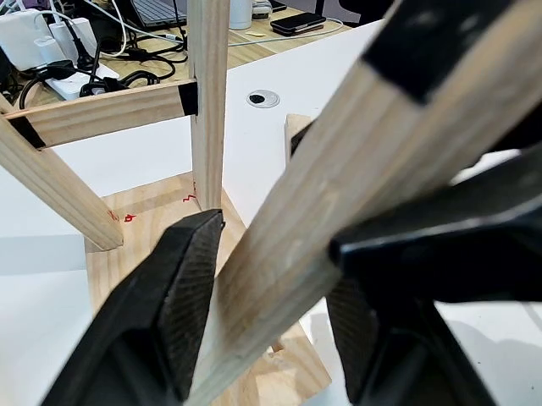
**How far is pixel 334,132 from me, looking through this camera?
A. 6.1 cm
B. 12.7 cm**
A

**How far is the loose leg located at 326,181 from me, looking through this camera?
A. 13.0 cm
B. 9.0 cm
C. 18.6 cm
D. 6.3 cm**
D

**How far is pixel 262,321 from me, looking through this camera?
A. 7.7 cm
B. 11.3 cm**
A

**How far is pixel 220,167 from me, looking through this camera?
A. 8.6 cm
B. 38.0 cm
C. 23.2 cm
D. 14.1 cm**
C

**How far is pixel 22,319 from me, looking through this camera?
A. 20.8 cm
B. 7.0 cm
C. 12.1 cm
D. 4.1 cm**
A

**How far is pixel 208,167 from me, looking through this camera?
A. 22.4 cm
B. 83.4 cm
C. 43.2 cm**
A

